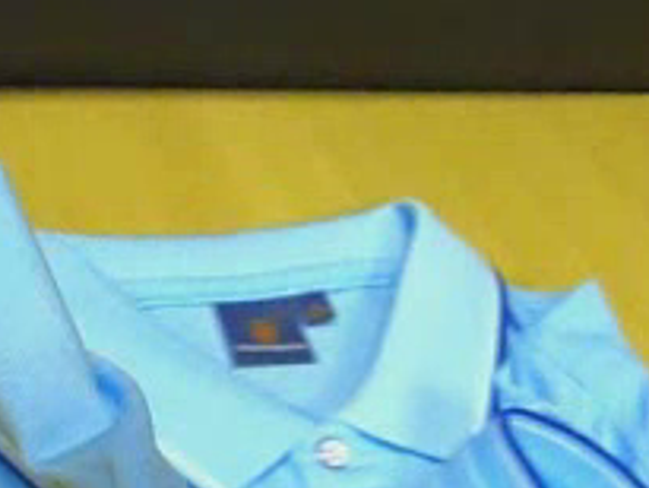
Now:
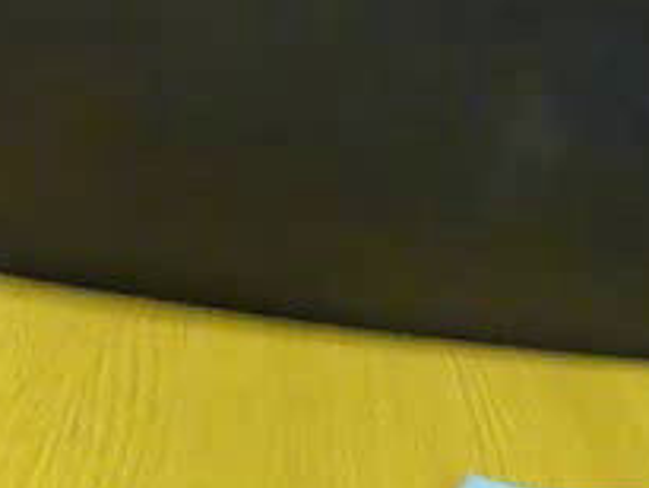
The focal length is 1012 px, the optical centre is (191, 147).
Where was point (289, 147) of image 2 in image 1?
out of view
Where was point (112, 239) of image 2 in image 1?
out of view
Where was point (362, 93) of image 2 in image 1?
out of view
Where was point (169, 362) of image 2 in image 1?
out of view
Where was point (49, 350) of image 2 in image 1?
out of view
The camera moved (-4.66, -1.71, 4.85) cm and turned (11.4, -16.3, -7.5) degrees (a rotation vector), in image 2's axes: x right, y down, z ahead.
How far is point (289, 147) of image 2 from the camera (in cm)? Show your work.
Match in image 1: out of view, so can't triangulate
Estimated depth ≈ 33.1 cm
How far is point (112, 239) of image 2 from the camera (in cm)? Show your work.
Match in image 1: out of view, so can't triangulate
Estimated depth ≈ 35.5 cm
